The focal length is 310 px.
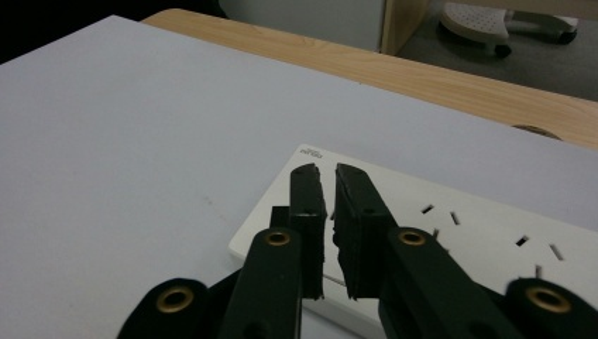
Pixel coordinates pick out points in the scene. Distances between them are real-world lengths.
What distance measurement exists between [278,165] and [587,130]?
0.256 meters

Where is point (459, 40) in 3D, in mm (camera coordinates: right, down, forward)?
(831, -666, 1575)

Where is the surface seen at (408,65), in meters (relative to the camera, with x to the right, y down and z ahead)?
(0.121, -0.114, 0.338)

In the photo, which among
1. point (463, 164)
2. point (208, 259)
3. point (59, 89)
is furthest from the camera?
point (59, 89)

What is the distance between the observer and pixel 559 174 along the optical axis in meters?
0.199

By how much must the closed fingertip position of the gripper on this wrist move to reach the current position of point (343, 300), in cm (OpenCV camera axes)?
(1.1, 5.0, 2.1)

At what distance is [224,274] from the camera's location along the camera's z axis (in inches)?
6.73

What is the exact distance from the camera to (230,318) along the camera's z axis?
4.9 centimetres

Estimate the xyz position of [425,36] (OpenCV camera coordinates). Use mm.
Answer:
(679, -713, 1634)

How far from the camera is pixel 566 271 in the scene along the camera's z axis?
13.3 centimetres

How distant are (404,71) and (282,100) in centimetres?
14.6

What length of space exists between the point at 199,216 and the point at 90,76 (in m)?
0.255

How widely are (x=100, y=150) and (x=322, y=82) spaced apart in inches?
7.93

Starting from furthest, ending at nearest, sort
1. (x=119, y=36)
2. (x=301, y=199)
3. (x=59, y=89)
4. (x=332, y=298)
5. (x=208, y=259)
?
(x=119, y=36)
(x=59, y=89)
(x=208, y=259)
(x=332, y=298)
(x=301, y=199)

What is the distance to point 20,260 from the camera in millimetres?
188

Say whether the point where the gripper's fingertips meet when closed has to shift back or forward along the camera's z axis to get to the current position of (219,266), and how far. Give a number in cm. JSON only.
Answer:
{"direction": "forward", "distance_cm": 6.2}

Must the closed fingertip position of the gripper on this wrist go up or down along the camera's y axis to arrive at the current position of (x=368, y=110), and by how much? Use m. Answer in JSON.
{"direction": "up", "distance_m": 0.055}

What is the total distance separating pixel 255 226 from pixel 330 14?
1.444m

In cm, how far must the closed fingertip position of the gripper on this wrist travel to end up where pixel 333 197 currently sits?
5.9

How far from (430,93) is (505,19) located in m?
1.696

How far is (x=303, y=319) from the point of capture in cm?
15.1

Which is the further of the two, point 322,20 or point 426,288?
point 322,20

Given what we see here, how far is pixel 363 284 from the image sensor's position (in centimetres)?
7.8

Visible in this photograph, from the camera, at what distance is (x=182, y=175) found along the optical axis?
0.225m

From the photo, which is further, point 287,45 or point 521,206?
point 287,45

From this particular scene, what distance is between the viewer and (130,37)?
0.401 meters

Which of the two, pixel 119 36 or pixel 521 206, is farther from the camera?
pixel 119 36
